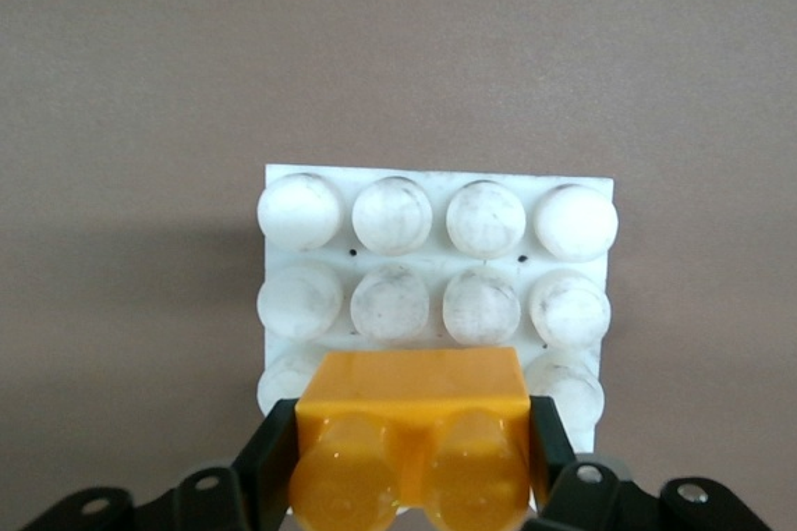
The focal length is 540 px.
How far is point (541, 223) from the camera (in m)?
0.189
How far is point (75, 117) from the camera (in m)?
0.197
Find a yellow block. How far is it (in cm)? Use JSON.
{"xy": [415, 434], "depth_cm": 13.7}
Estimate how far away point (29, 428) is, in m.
0.209
